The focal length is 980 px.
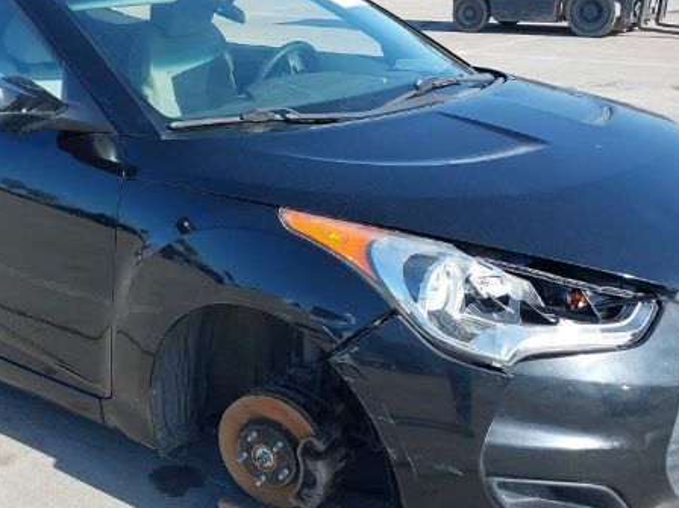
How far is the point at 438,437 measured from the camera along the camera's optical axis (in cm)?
229

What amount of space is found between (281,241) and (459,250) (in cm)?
44

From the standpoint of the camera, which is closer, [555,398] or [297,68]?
[555,398]

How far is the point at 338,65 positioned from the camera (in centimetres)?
354

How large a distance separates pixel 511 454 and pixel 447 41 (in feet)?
42.0

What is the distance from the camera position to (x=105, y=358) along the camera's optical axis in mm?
2909

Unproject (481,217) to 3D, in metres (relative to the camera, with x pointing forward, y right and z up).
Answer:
(2.41, 0.34, 0.09)

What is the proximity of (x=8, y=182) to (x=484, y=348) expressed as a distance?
1651 millimetres

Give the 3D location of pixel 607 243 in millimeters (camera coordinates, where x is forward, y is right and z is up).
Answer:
(2399, 634, 27)

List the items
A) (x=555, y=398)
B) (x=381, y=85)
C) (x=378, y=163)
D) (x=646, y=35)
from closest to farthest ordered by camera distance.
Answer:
(x=555, y=398) → (x=378, y=163) → (x=381, y=85) → (x=646, y=35)

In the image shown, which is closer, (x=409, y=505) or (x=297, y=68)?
(x=409, y=505)

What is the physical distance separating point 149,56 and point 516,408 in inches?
64.5

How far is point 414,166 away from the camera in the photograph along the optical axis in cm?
264

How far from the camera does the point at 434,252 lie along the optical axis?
92.0 inches

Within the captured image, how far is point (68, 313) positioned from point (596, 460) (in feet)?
5.23

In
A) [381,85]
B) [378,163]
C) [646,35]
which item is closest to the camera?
[378,163]

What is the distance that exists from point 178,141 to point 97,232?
1.19 feet

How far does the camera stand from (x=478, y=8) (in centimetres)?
1537

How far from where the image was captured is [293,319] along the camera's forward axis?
240cm

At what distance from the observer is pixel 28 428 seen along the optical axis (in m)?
3.52

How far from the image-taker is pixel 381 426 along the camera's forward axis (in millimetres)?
2350

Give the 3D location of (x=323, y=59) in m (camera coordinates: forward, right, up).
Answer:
(3.56, -0.06, 0.71)
